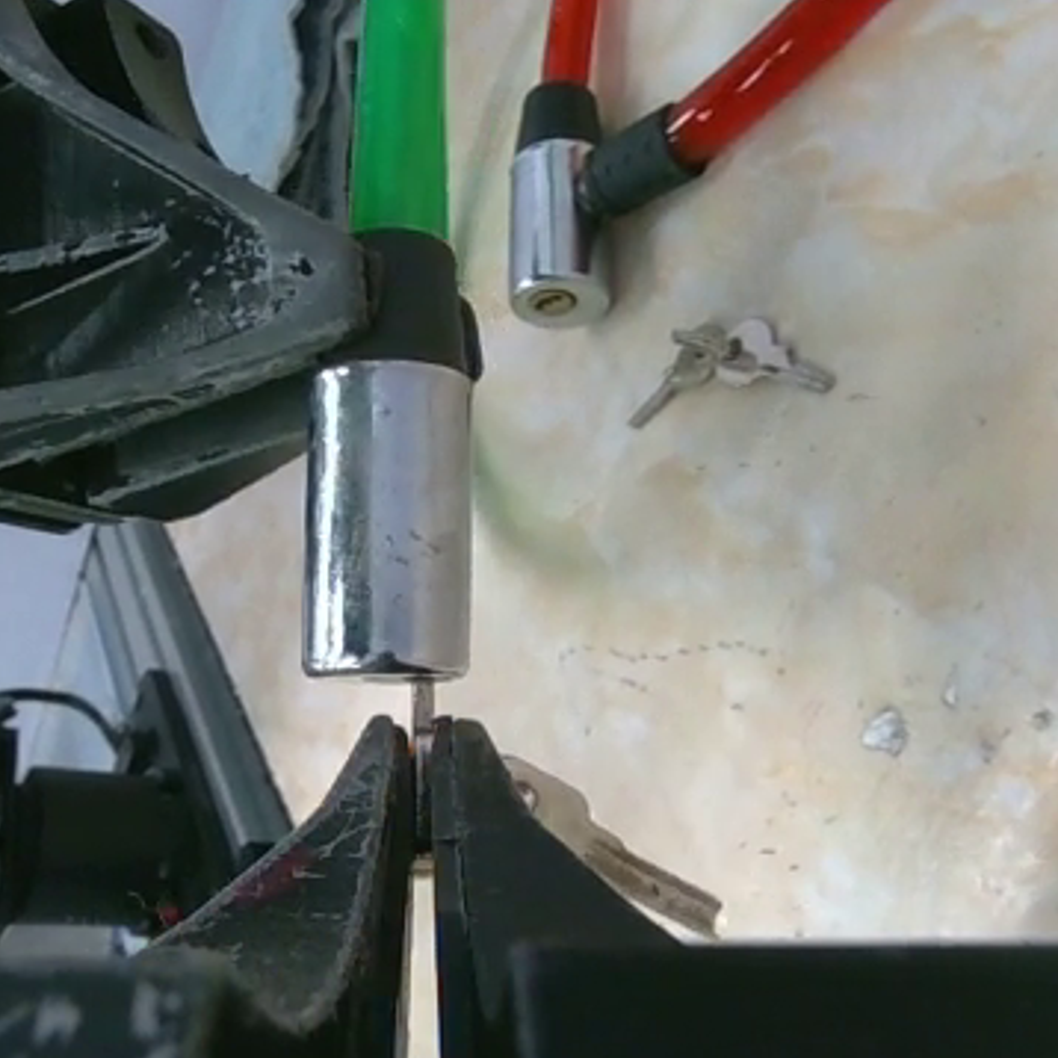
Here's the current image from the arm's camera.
Estimate depth: the chrome cylinder seen at column 557, row 273. Use centimetres. Answer in a sentence.

The distance between the lens and the chrome cylinder seen at column 557, row 273 is 26.6 centimetres.

What's the physical length of the chrome cylinder seen at column 557, row 273? Use centimetres. Answer in a sentence.

In the real world, the longest dimension of the chrome cylinder seen at column 557, row 273 is about 4.3 centimetres.

